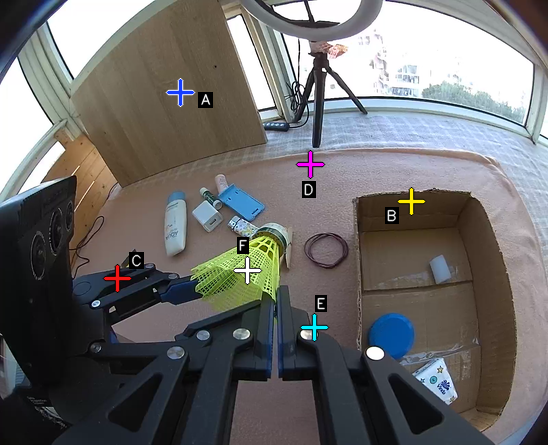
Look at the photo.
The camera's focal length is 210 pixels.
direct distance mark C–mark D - 333 millimeters
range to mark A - 350 millimeters
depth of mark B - 202 millimeters
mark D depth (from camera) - 355 millimeters
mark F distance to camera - 118 millimeters
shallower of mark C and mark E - mark C
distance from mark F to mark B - 199 millimeters
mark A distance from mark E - 506 millimeters
